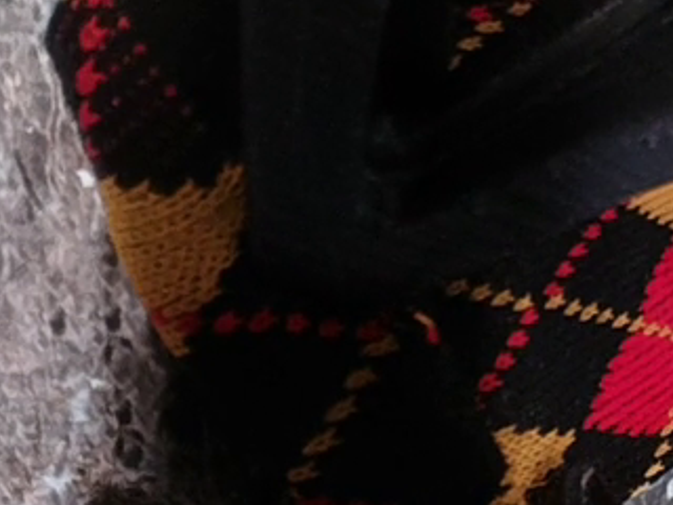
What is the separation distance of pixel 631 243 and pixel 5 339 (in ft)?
0.275

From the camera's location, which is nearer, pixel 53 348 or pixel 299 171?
pixel 299 171

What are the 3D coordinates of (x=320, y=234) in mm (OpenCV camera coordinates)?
(-1, -2, 63)

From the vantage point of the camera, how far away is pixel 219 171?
0.206 ft

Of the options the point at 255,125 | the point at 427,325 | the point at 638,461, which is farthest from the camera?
the point at 638,461

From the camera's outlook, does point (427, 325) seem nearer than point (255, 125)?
No

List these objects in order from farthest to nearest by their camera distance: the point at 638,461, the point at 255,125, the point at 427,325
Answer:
the point at 638,461, the point at 427,325, the point at 255,125

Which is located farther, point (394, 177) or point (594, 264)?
point (594, 264)

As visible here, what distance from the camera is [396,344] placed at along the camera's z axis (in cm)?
7.4

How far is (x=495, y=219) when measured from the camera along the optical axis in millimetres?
59

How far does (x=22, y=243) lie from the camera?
2.95 inches

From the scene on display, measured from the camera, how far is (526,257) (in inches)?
3.57

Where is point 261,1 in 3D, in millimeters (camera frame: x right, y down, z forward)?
(-5, -16, 44)

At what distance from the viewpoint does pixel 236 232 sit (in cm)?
6.7

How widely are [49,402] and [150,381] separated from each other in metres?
0.012

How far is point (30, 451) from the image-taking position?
7.8 cm

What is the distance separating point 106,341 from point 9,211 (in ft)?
0.061

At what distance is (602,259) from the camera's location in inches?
3.77

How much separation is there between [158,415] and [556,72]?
2.33 inches

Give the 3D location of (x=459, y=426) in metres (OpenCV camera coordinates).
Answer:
(0.013, 0.019, 0.076)

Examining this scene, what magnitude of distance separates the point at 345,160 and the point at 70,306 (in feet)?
0.134

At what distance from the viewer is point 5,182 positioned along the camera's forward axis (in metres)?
0.073

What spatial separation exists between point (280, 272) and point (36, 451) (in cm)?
3.8
